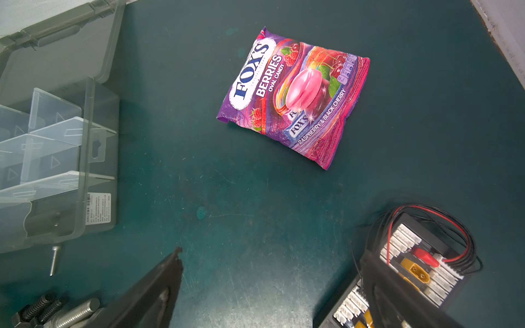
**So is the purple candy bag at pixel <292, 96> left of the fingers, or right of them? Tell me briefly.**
Easy: right.

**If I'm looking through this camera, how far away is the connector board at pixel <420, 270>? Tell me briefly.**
Approximately 16.1 centimetres.

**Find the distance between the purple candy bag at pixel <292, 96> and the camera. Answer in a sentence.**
I'd estimate 20.9 centimetres.

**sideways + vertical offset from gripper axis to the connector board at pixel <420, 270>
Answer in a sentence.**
You'd move 13.2 centimetres right and 6.7 centimetres down.

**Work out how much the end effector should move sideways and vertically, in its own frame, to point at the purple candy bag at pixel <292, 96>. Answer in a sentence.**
Go 2.7 centimetres right and 5.3 centimetres up.

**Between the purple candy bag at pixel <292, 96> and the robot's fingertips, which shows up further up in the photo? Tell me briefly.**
The purple candy bag at pixel <292, 96> is further up in the photo.

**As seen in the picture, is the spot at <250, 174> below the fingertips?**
No.

